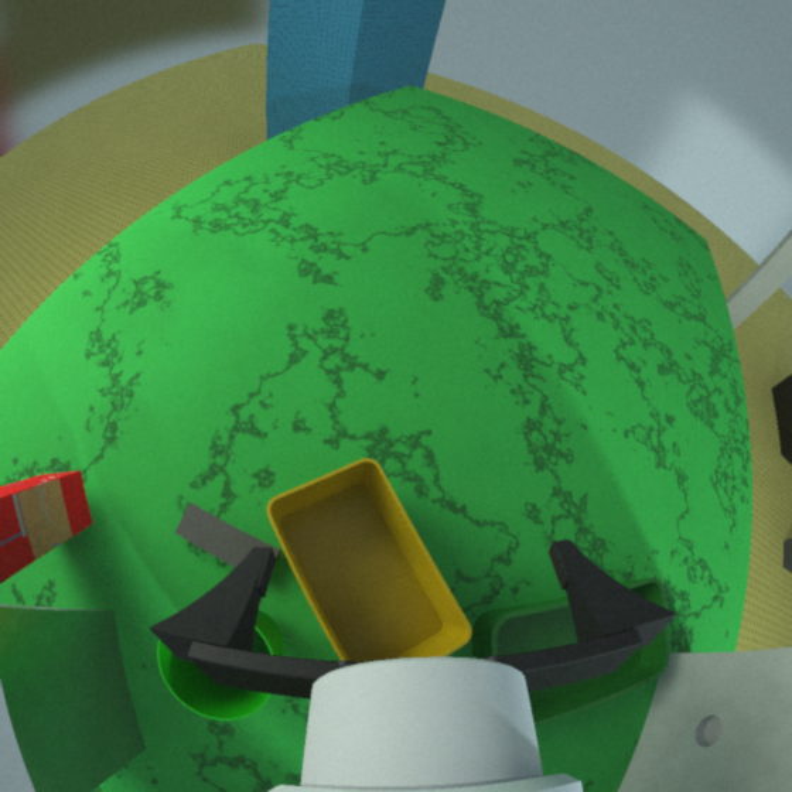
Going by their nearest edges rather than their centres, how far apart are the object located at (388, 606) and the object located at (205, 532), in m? 0.004 m
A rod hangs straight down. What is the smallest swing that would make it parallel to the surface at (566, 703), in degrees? 3 degrees
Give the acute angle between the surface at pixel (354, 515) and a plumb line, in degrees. 90 degrees
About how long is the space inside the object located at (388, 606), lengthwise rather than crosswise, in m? 0.111 m
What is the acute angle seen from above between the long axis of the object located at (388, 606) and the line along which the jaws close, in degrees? 62 degrees
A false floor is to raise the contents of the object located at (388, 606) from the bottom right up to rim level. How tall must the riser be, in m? 0.046 m
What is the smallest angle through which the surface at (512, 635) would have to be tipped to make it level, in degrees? 0 degrees
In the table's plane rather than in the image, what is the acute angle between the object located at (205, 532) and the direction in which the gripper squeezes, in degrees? 21 degrees
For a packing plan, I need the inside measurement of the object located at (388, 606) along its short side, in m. 0.062 m
